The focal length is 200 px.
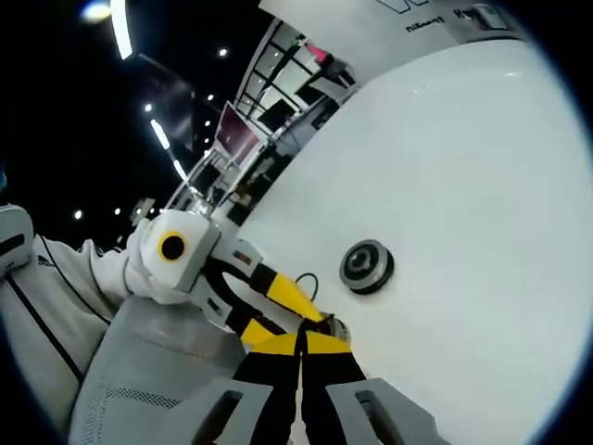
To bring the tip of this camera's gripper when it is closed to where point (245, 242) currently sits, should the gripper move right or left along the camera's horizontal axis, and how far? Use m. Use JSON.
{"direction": "left", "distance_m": 0.053}

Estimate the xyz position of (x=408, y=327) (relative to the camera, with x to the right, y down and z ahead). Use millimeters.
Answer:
(69, 58, 100)

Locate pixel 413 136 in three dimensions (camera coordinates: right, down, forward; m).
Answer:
(0.160, -0.138, 0.213)

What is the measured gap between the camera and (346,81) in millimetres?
1794

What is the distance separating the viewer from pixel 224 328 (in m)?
0.146

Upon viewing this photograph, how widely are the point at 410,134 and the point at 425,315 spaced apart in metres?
0.246

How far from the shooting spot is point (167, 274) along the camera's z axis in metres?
0.147

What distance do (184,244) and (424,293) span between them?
19.3 centimetres

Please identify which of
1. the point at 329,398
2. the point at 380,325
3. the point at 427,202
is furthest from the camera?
the point at 427,202

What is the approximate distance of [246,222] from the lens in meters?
0.596

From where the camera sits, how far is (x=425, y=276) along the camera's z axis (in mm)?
111

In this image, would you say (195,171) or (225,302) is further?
(195,171)

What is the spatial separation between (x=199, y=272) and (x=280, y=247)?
0.485 ft

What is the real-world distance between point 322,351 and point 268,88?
4.482 metres

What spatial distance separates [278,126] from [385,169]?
8.522 feet

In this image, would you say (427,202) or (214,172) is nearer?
(427,202)

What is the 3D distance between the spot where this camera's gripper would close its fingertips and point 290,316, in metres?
0.068

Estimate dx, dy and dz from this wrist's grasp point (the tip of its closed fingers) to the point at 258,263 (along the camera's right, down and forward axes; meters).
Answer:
(-0.038, -0.039, 0.032)

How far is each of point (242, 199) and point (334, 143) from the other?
3.597 meters

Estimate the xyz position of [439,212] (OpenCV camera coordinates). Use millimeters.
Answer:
(115, -19, 129)

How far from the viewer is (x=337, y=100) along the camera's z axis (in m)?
1.530

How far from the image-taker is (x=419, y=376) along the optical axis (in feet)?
0.241

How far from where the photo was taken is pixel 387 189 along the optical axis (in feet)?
0.643

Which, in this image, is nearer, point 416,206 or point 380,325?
point 380,325

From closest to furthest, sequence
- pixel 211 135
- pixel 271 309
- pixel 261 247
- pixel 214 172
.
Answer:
pixel 271 309 → pixel 261 247 → pixel 214 172 → pixel 211 135

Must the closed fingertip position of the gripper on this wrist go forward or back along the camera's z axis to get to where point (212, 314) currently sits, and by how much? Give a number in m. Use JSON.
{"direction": "forward", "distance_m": 0.028}

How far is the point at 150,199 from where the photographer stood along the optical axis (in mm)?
3552
